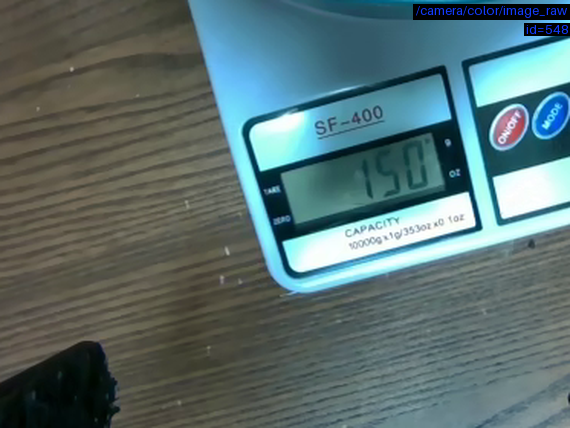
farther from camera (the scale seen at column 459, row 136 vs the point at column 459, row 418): the point at column 459, row 418
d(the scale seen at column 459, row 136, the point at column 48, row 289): 16.2 centimetres
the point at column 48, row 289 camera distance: 20.2 centimetres
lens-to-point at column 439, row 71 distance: 15.2 centimetres
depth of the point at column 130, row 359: 20.0 centimetres
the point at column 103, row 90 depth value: 19.1 centimetres
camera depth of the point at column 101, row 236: 19.7 centimetres
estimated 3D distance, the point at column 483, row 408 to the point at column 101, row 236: 15.8 centimetres
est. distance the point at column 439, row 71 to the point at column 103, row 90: 12.2 centimetres
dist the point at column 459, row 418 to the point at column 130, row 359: 12.7 centimetres
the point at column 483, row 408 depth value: 18.2 centimetres
